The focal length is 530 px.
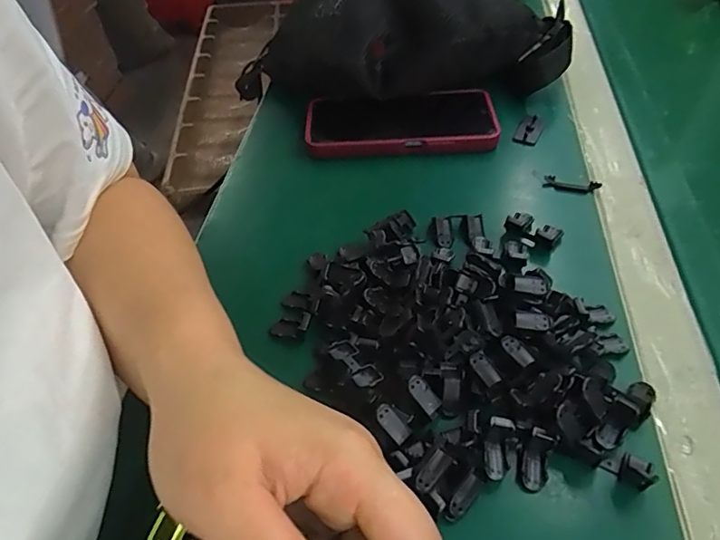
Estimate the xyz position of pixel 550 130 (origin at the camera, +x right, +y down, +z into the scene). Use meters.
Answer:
(0.168, -0.124, 0.467)

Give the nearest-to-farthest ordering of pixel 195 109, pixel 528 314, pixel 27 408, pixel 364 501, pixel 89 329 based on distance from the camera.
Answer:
pixel 364 501, pixel 27 408, pixel 89 329, pixel 528 314, pixel 195 109

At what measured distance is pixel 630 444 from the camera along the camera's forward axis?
270 millimetres

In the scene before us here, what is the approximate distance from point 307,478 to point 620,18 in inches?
38.05

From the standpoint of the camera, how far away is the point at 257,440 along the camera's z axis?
0.170 meters

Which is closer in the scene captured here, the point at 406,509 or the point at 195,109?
the point at 406,509

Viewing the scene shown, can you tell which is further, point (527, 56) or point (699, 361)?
point (527, 56)

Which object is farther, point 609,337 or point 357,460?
point 609,337

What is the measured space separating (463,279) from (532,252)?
0.244 ft

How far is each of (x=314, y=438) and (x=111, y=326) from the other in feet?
0.434

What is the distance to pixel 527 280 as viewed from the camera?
313mm

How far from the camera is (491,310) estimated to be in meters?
0.310

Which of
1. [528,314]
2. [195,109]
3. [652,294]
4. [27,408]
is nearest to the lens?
[27,408]

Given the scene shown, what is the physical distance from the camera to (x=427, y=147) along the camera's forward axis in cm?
44.8

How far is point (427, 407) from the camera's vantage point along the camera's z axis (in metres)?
0.280

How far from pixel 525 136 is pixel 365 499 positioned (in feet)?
1.222

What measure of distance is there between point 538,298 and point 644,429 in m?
0.087

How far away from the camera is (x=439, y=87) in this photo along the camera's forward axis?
49.0 cm

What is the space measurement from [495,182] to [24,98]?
33.2cm

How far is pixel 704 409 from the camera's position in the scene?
0.937ft

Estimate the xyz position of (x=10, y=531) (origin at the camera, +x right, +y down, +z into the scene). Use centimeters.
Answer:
(-12.5, 9.3, 18.9)

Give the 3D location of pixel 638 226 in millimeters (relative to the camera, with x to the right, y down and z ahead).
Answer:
(204, -32, 388)

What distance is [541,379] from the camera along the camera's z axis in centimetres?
28.4
